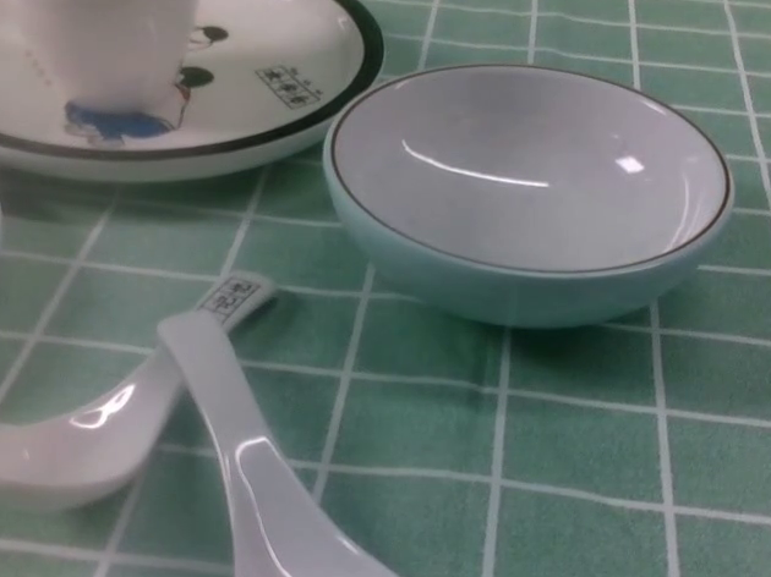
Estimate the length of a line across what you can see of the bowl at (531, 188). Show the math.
True size ≈ 12.3 cm
Opposite edges: (331, 196), (732, 196)
Apparent size = 732 − 331 = 401 px
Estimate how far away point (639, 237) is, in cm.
38.8
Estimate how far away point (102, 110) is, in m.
0.425
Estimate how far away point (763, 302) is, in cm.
37.8
